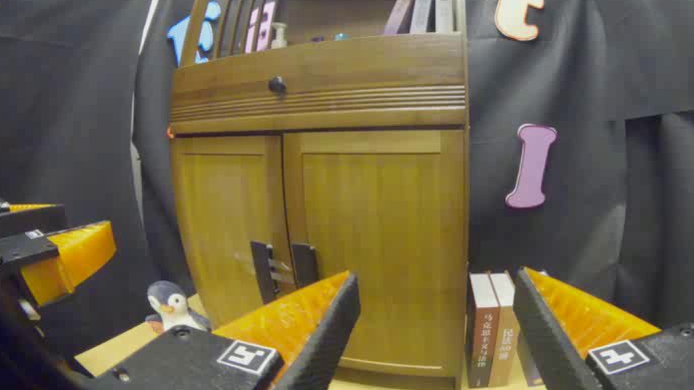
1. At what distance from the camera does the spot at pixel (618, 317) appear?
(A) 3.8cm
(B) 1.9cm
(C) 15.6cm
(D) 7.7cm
D
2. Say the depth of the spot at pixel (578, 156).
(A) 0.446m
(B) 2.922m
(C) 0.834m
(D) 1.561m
C
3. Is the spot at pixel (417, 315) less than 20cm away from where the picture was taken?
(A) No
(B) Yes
A
